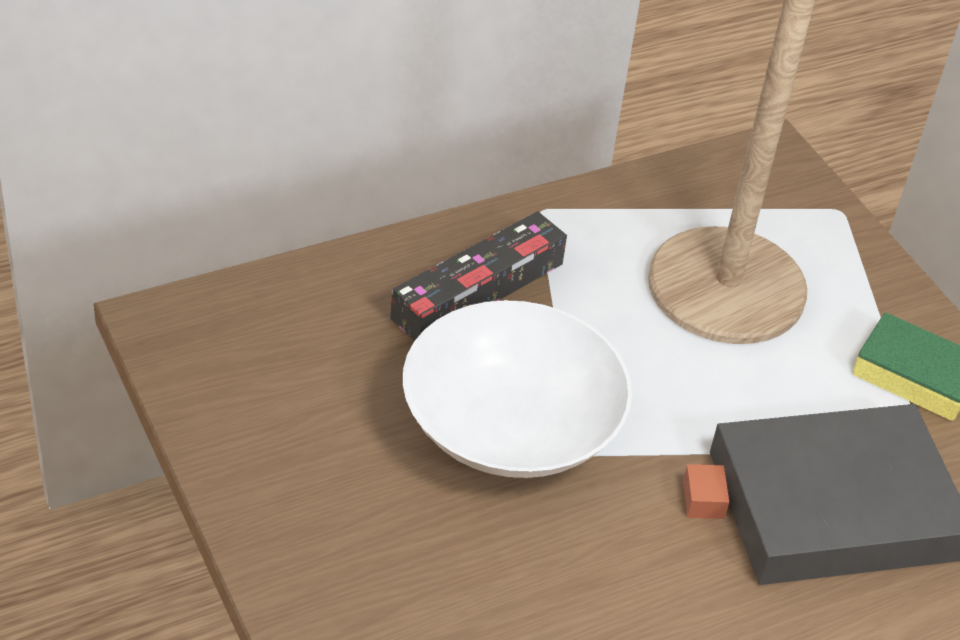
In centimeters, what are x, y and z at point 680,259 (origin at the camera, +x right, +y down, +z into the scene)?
(18.4, -5.5, 162.4)

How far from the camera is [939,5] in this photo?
311.1cm

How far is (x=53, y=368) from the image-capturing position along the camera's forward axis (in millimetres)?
2023

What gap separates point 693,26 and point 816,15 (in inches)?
8.91

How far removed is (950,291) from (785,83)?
62.8 centimetres

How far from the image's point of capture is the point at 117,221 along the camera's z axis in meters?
1.913

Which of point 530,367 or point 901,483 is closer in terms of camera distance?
point 901,483

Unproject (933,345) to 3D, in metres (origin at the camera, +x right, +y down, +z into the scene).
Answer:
(0.397, 0.022, 1.549)

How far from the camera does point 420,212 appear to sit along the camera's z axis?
83.46 inches

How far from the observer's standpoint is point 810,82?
9.595ft

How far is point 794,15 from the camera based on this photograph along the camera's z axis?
1.390m

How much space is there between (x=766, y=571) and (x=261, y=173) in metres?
0.827

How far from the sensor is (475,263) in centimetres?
156.2

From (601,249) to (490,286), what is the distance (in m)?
0.138

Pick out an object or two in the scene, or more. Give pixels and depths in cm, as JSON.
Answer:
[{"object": "block", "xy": [705, 491], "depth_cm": 142.4}]

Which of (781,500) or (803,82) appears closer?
(781,500)

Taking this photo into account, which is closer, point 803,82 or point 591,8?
point 591,8

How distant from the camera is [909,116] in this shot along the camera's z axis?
2882 millimetres
